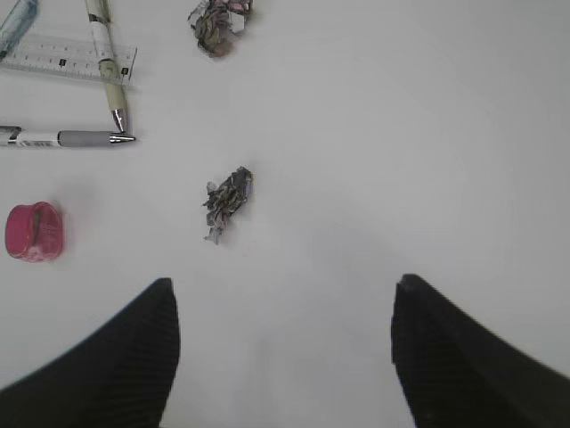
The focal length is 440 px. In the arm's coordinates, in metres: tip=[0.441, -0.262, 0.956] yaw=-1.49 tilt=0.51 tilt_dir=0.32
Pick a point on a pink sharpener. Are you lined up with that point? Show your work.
Pink sharpener: pixel (34, 226)
Where the gripper would land: (312, 252)
Gap right in the picture ≈ -0.185 m
Gap up in the picture ≈ 0.019 m
Picture right, in the arm's axes = (cos(yaw), sin(yaw)) = (cos(-1.49), sin(-1.49)) = (0.081, -0.997)
Picture up, in the arm's axes = (-sin(yaw), cos(yaw)) = (0.997, 0.081)
Move = gap right × picture right + gap up × picture up = -0.185 × (0.081, -0.997) + 0.019 × (0.997, 0.081) = (0.004, 0.186) m
Goal = tip + move = (0.441, -0.262) + (0.004, 0.186) = (0.445, -0.076) m
Distance to move = √(0.004² + 0.186²) = 0.186 m
Lined up (within 0.02 m)? 0.186 ≥ 0.02, so no
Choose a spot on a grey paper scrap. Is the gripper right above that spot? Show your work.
Grey paper scrap: pixel (232, 193)
Where the gripper would land: (312, 252)
Gap right in the picture ≈ -0.053 m
Gap up in the picture ≈ 0.040 m
Picture right, in the arm's axes = (cos(yaw), sin(yaw)) = (cos(-1.49), sin(-1.49)) = (0.081, -0.997)
Picture up, in the arm's axes = (-sin(yaw), cos(yaw)) = (0.997, 0.081)
Move = gap right × picture right + gap up × picture up = -0.053 × (0.081, -0.997) + 0.040 × (0.997, 0.081) = (0.036, 0.056) m
Goal = tip + move = (0.441, -0.262) + (0.036, 0.056) = (0.477, -0.206) m
Distance to move = √(0.036² + 0.056²) = 0.067 m
Lined up (within 0.02 m)? 0.067 ≥ 0.02, so no
